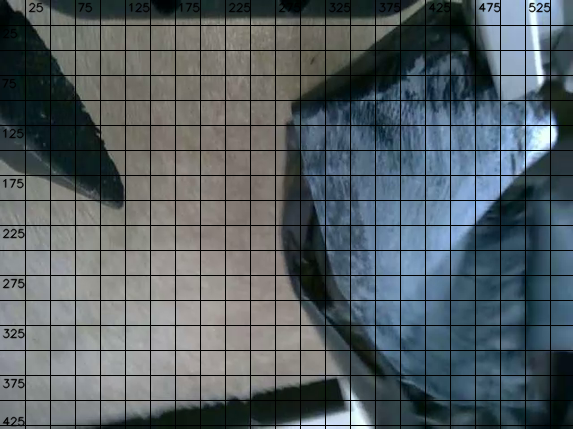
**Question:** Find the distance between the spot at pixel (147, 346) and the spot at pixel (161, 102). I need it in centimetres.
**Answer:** 23.6 cm

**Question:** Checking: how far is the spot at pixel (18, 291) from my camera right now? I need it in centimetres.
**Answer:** 30.9 cm

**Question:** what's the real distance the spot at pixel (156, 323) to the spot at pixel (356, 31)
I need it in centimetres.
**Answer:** 35.5 cm

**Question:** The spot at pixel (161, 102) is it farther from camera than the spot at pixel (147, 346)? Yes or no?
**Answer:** no

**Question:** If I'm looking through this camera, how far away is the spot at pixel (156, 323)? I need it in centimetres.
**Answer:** 36.6 cm

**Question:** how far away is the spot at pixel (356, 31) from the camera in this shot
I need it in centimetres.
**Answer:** 31.7 cm

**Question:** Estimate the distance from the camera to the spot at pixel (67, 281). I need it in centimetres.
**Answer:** 32.0 cm

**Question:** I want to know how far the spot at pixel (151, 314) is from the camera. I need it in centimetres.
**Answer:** 36.0 cm

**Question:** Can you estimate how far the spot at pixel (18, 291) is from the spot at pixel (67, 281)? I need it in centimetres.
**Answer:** 4.6 cm

